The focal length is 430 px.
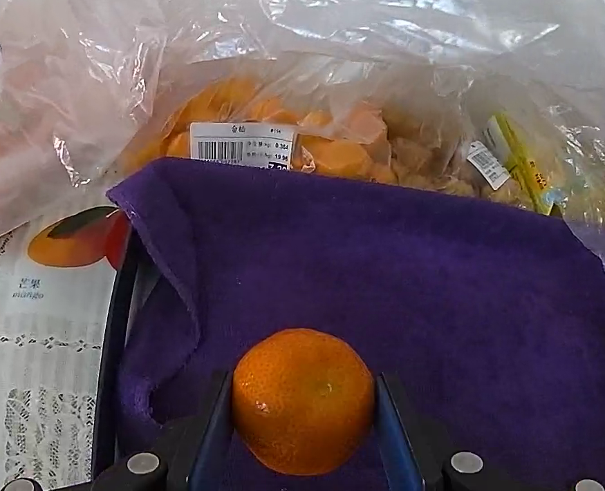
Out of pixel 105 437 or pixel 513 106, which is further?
pixel 513 106

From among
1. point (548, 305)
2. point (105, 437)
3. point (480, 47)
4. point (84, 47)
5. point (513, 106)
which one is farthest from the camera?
point (548, 305)

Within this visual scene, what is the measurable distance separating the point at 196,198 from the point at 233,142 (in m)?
0.038

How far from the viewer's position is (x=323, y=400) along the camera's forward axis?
96 mm

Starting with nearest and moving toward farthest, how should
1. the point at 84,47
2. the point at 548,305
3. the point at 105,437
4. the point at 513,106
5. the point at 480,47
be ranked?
the point at 480,47
the point at 84,47
the point at 105,437
the point at 513,106
the point at 548,305

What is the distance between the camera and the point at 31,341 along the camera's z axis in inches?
6.21

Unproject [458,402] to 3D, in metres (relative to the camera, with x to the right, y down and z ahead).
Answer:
(0.076, 0.075, 0.185)

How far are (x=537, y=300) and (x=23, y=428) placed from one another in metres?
0.291

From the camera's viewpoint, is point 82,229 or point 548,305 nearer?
point 82,229

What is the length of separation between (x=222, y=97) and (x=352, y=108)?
65mm

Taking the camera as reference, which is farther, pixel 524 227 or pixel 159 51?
pixel 524 227

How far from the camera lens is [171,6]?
0.316 feet

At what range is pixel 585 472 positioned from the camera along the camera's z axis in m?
0.170

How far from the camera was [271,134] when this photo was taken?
215 mm

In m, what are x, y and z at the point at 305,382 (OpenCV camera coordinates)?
(0.001, 0.033, 0.098)

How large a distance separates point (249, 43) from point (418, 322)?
0.540 ft

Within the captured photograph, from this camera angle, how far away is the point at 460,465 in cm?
7.0

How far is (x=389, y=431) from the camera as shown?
9.0 cm

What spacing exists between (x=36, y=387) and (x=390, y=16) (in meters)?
0.180

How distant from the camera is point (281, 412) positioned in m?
0.095

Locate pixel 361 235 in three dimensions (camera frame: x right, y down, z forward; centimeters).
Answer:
(3.3, -0.5, 23.3)

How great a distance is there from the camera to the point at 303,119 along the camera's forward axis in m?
0.204

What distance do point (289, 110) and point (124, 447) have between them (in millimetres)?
164
